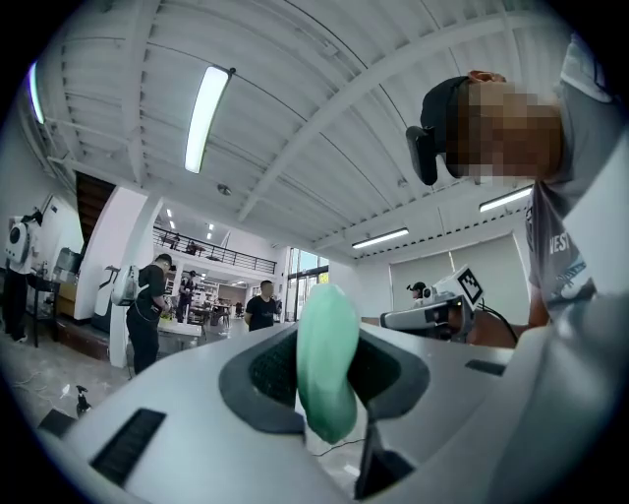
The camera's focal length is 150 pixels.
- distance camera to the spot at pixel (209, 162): 154.6 centimeters
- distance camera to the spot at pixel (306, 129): 114.8 centimeters
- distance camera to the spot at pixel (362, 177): 182.0 centimeters
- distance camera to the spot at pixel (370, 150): 142.6 centimeters
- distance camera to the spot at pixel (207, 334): 303.0 centimeters
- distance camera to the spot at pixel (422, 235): 323.1 centimeters
